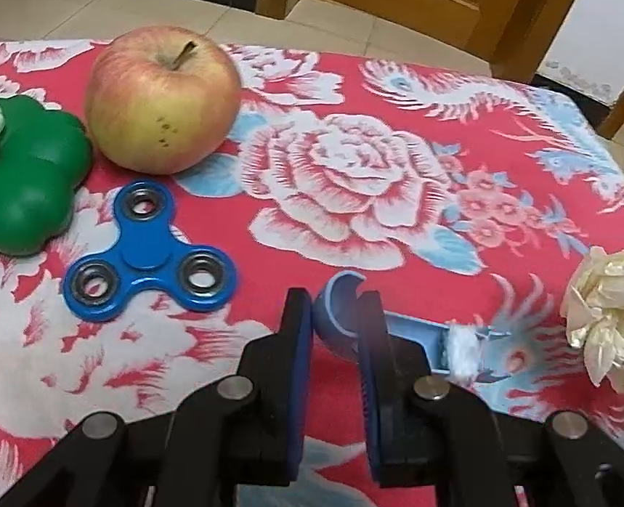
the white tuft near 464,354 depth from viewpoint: 13.4 centimeters
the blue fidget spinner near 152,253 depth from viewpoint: 17.4 centimeters
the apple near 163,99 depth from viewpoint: 16.2 centimeters
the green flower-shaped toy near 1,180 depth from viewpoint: 15.7 centimeters
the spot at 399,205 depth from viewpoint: 22.8 centimeters
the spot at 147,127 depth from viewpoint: 16.5 centimeters
